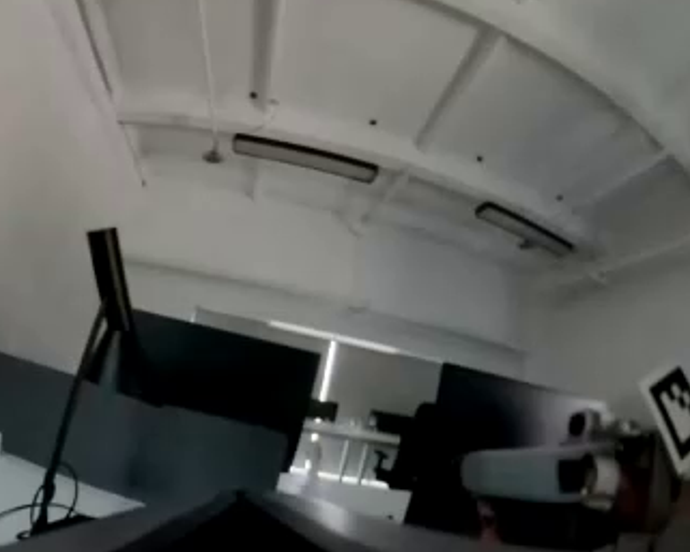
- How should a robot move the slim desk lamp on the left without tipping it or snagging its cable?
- Grip the stem low, move slowly
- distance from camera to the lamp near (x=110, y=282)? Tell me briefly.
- Depth: 0.38 meters.
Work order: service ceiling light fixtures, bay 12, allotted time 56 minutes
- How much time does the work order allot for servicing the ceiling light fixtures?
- 56 minutes
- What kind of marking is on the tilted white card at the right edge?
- A black-and-white blocky square pattern
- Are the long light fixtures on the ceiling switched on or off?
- The ceiling light fixtures appear to be switched off.
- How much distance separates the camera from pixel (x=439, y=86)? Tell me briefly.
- Approximately 2.57 meters.
